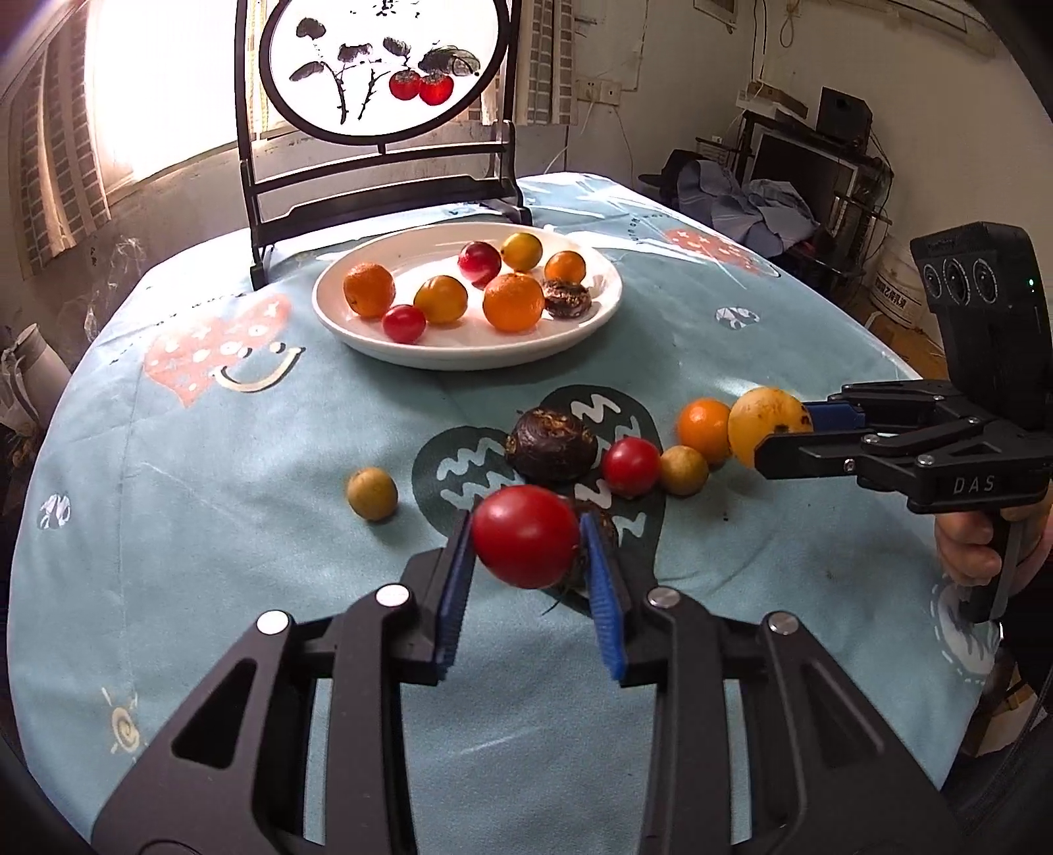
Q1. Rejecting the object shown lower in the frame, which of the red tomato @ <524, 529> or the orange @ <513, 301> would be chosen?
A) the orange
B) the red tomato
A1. A

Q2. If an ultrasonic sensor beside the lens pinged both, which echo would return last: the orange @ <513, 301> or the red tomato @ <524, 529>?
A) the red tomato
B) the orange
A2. B

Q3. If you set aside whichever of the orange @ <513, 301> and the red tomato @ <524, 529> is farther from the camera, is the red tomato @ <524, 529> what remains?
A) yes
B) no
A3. A

